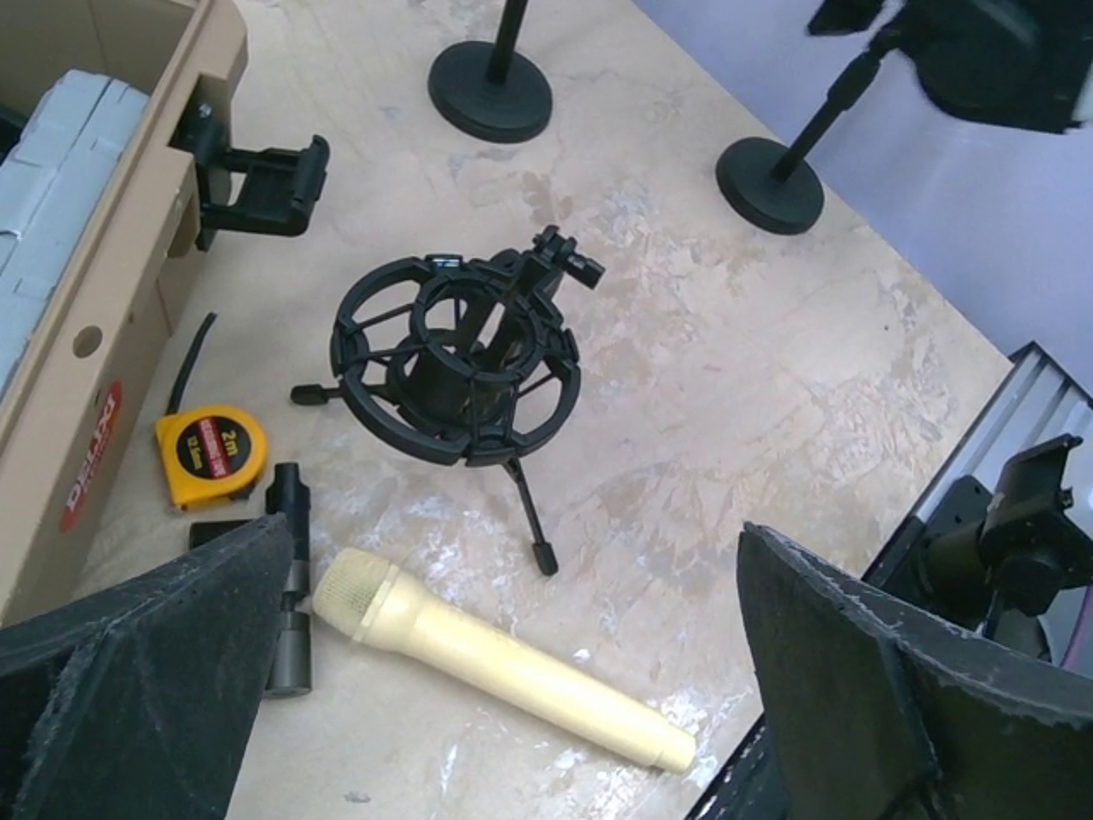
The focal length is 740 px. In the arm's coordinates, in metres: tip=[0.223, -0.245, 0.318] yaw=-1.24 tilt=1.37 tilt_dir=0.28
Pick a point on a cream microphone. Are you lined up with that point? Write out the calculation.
Cream microphone: at (501, 658)
Where the gripper would land if lowered vertically: (385, 724)
Gap right in the image ≈ 0.057 m
Gap up in the image ≈ 0.032 m
Image right, in the arm's axes = (cos(yaw), sin(yaw)) = (cos(-1.24), sin(-1.24)) = (0.325, -0.946)
Image up, in the arm's axes = (-sin(yaw), cos(yaw)) = (0.946, 0.325)
Move = gap right × image right + gap up × image up = 0.057 × (0.325, -0.946) + 0.032 × (0.946, 0.325) = (0.049, -0.044) m
New position = tip + move = (0.223, -0.245) + (0.049, -0.044) = (0.272, -0.289) m
Distance to move = √(0.049² + (-0.044)²) = 0.066 m
Lined up (within 0.02 m)? 0.066 ≥ 0.02, so no
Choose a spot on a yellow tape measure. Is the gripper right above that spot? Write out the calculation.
Yellow tape measure: at (209, 460)
Where the gripper would land if lowered vertically: (385, 724)
Gap right in the image ≈ -0.117 m
Gap up in the image ≈ 0.132 m
Image right, in the arm's axes = (cos(yaw), sin(yaw)) = (cos(-1.24), sin(-1.24)) = (0.325, -0.946)
Image up, in the arm's axes = (-sin(yaw), cos(yaw)) = (0.946, 0.325)
Move = gap right × image right + gap up × image up = -0.117 × (0.325, -0.946) + 0.132 × (0.946, 0.325) = (0.087, 0.154) m
New position = tip + move = (0.223, -0.245) + (0.087, 0.154) = (0.310, -0.091) m
Distance to move = √(0.087² + 0.154²) = 0.177 m
Lined up (within 0.02 m)? 0.177 ≥ 0.02, so no
